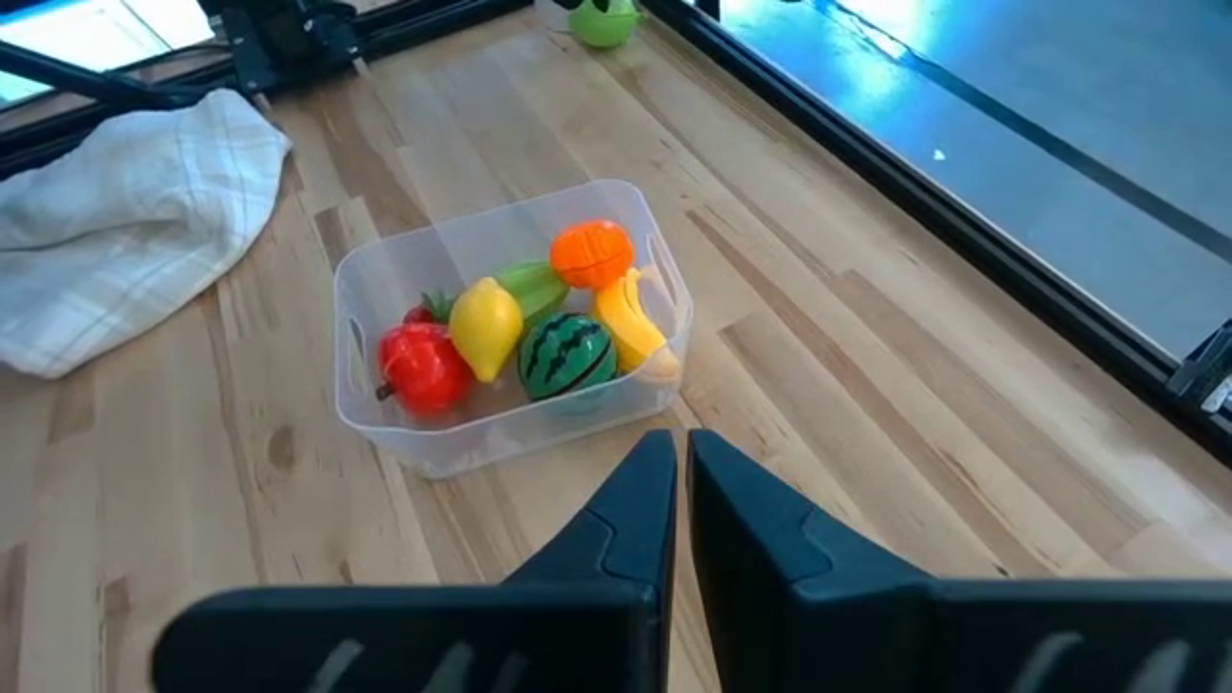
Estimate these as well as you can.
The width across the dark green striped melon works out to 5.7cm.
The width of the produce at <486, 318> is 4.6cm.
